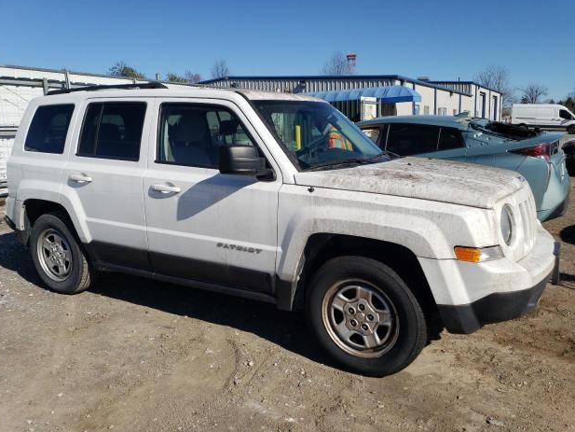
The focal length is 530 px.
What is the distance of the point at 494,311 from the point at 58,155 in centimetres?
412

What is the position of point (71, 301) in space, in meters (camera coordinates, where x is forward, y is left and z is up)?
(5.32, 2.16, -0.86)

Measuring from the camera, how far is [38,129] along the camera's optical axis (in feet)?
17.8

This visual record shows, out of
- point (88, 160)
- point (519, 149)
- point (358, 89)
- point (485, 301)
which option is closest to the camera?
point (485, 301)

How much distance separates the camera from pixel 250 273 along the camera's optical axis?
4.04m

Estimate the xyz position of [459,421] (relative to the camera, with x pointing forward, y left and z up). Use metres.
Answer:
(3.17, -1.03, -1.22)

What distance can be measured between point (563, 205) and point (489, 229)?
11.6 feet

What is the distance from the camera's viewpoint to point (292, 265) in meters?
3.80

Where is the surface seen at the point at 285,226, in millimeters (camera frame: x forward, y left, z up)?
(3782, 13, -73)

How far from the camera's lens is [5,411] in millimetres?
3405

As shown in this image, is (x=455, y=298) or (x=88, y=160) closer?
(x=455, y=298)

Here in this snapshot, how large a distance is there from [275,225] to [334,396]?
4.02ft

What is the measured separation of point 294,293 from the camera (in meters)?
3.91

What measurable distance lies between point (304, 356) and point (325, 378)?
14.4 inches

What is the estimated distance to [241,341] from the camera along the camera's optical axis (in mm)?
4328

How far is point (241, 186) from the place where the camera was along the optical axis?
3950 mm

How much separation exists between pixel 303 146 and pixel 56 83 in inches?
372

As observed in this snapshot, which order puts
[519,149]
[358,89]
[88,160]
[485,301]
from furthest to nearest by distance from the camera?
[358,89] > [519,149] > [88,160] > [485,301]

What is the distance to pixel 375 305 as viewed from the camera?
362 cm

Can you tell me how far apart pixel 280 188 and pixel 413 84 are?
102 feet

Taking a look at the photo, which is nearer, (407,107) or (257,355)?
(257,355)

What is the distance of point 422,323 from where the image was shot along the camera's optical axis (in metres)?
3.44

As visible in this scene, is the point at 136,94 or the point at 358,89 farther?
the point at 358,89
